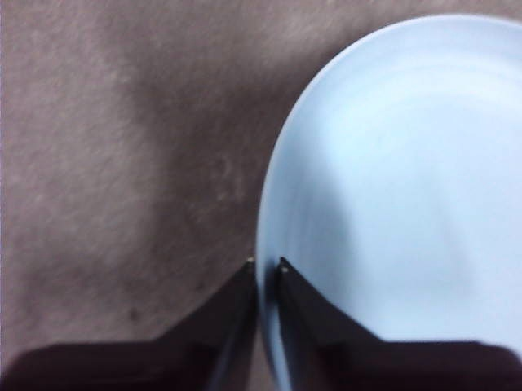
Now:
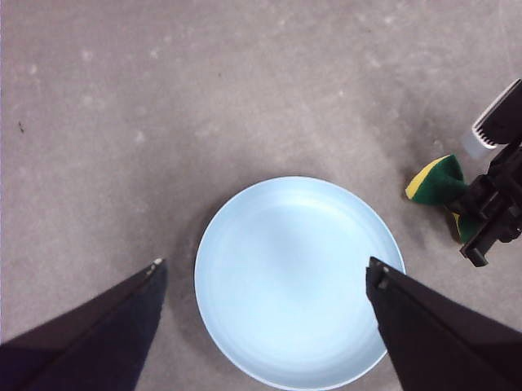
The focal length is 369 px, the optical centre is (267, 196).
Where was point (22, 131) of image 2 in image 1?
out of view
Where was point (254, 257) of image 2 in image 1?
[378, 215]
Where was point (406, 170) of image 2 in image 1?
out of view
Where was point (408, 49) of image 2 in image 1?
out of view
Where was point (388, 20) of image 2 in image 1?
out of view
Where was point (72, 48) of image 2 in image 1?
out of view
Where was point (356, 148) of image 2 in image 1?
out of view
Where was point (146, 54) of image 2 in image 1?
out of view
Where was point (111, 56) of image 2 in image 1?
out of view
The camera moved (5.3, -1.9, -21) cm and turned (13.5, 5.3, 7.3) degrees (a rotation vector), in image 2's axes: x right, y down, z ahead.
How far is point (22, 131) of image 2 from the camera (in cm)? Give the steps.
In image 1: out of view, so can't triangulate
Estimated depth ~ 42.7 cm
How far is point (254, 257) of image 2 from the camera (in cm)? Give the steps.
In image 1: (378, 215)
Lens distortion: small
With the camera's turn undone = (378, 215) rotated by (-13.5, -5.3, -7.3) degrees = (352, 291)
Parallax in x = 352 - 254 = 98 px
Pixels from centre = 352 - 267 = 85 px
Depth = (focal length * move right - pixels from centre * move ahead) / parallax = (369 * 5.3 - 85 * (-21)) / 98 = (1955.7 - (-1785)) / 98 = 3740.7 / 98 = 38.2 cm
